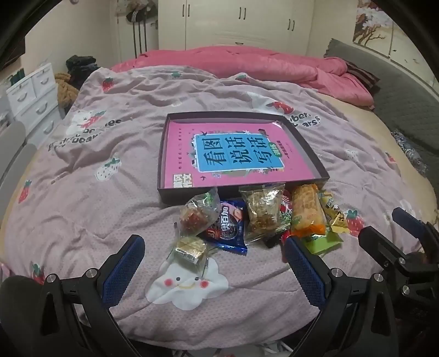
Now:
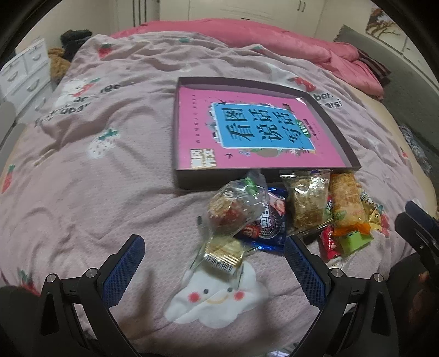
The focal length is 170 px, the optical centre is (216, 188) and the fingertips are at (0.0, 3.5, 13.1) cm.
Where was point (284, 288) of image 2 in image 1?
[242, 281]
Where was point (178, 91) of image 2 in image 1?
[167, 126]
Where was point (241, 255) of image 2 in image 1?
[203, 250]
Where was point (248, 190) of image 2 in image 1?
[205, 201]
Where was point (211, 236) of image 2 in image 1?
[181, 235]
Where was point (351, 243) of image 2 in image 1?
[314, 244]
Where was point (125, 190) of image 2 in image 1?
[123, 204]
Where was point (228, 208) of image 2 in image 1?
[191, 214]
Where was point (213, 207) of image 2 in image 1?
[182, 213]
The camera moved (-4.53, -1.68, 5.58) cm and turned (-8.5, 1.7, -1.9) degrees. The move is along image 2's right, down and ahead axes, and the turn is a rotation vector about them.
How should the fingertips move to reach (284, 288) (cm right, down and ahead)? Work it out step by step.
In image 1: (242, 281)
Lens distortion: too large to triangulate
Depth ≈ 14.2 cm
Right of the camera ≈ 7.1 cm
Down from the camera ≈ 10.3 cm
From the fingertips = (right, down, depth) - fingertips = (7.1, 10.3, 14.2) - (0.0, 3.5, 13.1) = (7.1, 6.8, 1.1) cm
Between the fingers? no
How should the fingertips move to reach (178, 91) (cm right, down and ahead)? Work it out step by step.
In image 1: (167, 126)
Lens distortion: significant, but it mostly cancels in the depth
Corrected for the turn = (167, 126) rotated by (8.5, -1.7, 1.9) degrees = (160, 93)
Shift in x = 160 - 178 = -18 px
Pixels from centre = 160 - 216 = -56 px
Depth = (focal length · move right - pixels from centre · move ahead) / shift = (170 · (-4.53) - (-56) · 5.58) / (-18) = (-770.1 - (-312.48)) / (-18) = -457.62 / (-18) = 25.4 cm
Right of the camera ≈ -6.5 cm
Down from the camera ≈ -16.6 cm
From the fingertips = (right, down, depth) - fingertips = (-6.5, -16.6, 25.4) - (0.0, 3.5, 13.1) = (-6.5, -20.1, 12.3) cm
Between the fingers? no
